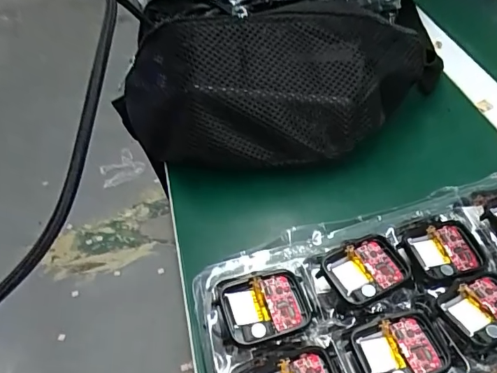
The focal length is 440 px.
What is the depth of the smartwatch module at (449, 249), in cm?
25.5
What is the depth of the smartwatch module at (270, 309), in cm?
22.8
